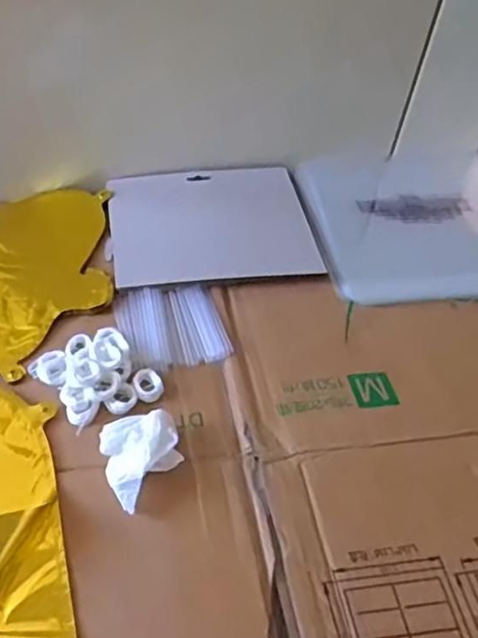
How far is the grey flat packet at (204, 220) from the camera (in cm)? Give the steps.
Opposite edges: (110, 233), (307, 220)
Actual size ≈ 19.4 cm
Size in the image = √((307 − 110)² + (233 − 220)²) = 197 px
Focal length ≈ 630 px
Distance = focal length × actual size ÷ size in the image = 630 × 19.4 ÷ 197 = 62.0 cm
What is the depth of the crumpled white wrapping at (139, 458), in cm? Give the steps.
Opposite edges: (109, 423), (132, 514)
Actual size ≈ 6.7 cm
Size in the image = √((132 − 109)² + (514 − 423)²) = 94 px
Distance = focal length × actual size ÷ size in the image = 630 × 6.7 ÷ 94 = 44.9 cm
